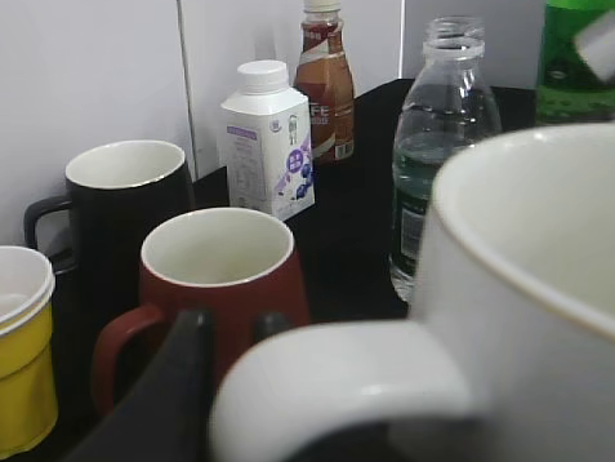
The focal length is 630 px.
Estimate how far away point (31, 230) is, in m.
0.465
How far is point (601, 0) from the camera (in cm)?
44.3
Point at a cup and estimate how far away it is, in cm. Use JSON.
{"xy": [226, 261], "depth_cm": 35.8}
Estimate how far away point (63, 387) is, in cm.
35.8
